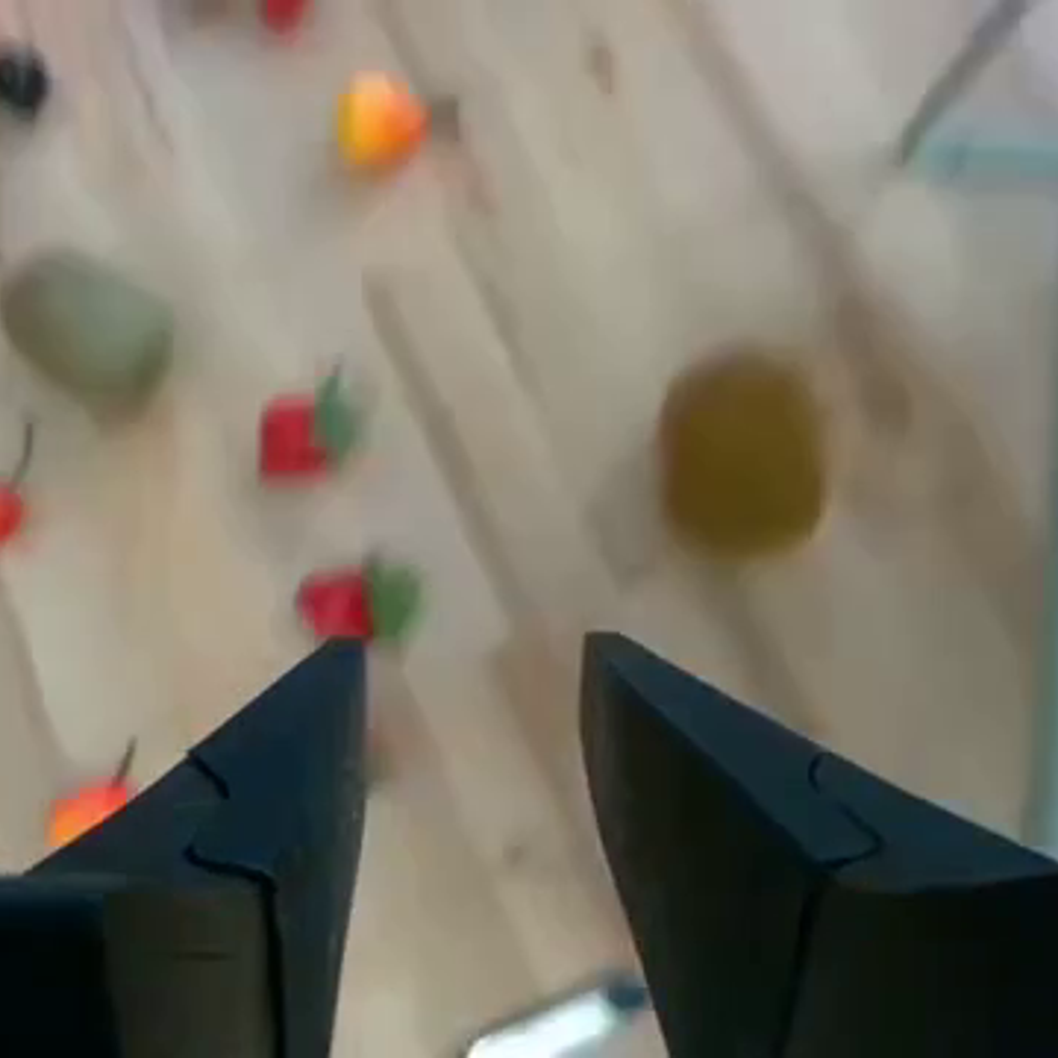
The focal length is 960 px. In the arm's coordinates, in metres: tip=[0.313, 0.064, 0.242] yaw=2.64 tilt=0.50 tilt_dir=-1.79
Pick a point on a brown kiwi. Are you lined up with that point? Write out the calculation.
Brown kiwi: pixel (742, 448)
Spot straight below the gripper: (535, 655)
Error right in the picture ≈ 0.069 m
Error up in the picture ≈ 0.069 m
Picture right, in the arm's axes = (cos(yaw), sin(yaw)) = (cos(2.64), sin(2.64)) = (-0.877, 0.481)
Picture up, in the arm's axes = (-sin(yaw), cos(yaw)) = (-0.481, -0.877)
Move = error right * picture right + error up * picture up = 0.069 * (-0.877, 0.481) + 0.069 * (-0.481, -0.877) = (-0.094, -0.027) m
Target = tip + move = (0.313, 0.064) + (-0.094, -0.027) = (0.219, 0.037) m
Distance to move = sqrt((-0.094)^2 + (-0.027)^2) = 0.098 m
Lined up (within 0.02 m)? 0.098 >= 0.02, so no
